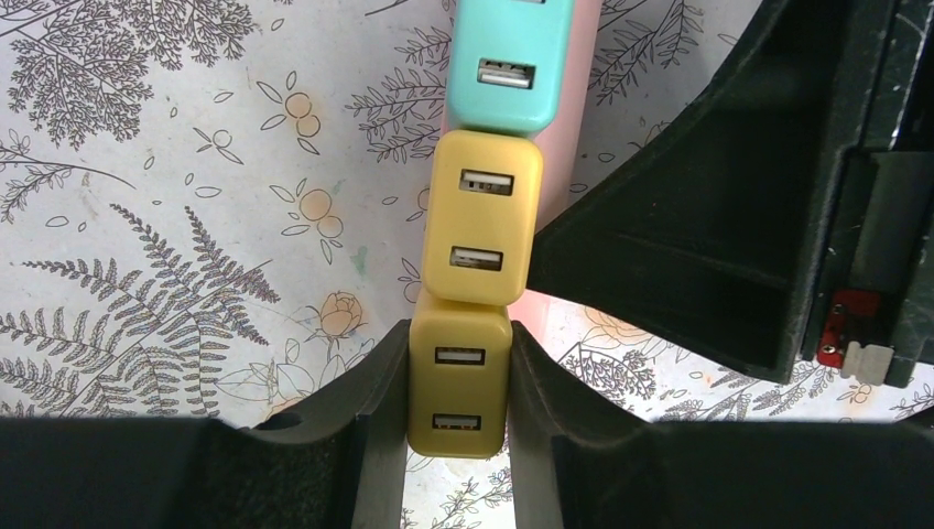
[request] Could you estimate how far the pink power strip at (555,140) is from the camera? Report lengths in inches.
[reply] 5.7 in or so.
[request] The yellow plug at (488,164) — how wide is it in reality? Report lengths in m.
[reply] Looks like 0.025 m.
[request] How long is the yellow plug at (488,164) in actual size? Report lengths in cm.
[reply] 3.9 cm end to end.
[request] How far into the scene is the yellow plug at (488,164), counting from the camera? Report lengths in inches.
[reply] Looks like 4.2 in.
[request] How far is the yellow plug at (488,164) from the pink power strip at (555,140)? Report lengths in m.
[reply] Roughly 0.047 m.
